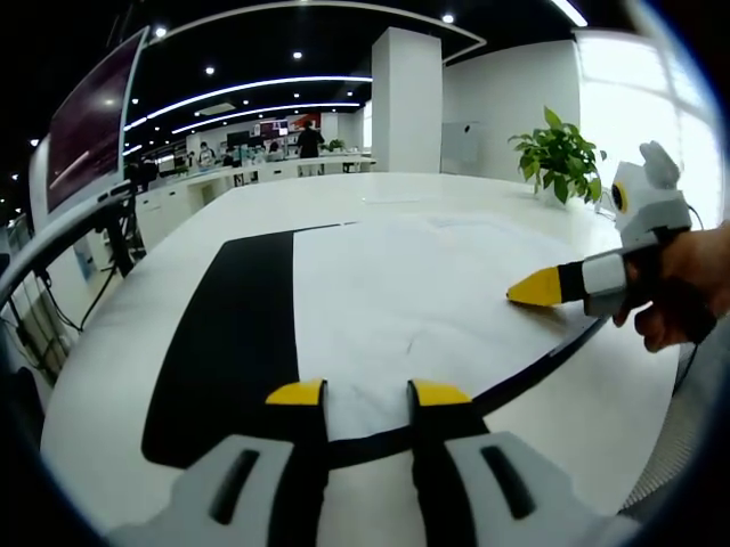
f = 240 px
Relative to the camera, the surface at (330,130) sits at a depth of 591.0 cm.
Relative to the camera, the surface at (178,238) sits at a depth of 35.6 cm.
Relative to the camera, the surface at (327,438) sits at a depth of 9.1 cm.
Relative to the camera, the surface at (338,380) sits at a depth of 12.5 cm.
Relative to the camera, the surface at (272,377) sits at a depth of 12.5 cm.
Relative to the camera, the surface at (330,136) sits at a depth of 595.1 cm.
